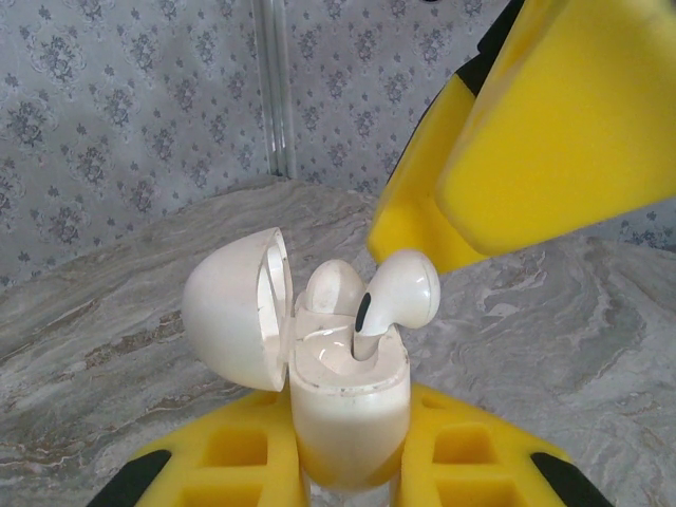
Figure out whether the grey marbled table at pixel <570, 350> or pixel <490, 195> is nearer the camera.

pixel <490, 195>

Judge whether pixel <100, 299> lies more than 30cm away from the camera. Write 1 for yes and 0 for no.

1

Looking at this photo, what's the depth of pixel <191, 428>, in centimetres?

6.9cm

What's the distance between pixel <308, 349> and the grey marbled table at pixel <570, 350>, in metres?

0.370m

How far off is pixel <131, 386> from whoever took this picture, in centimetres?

33.9cm

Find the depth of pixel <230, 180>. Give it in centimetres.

77.5cm

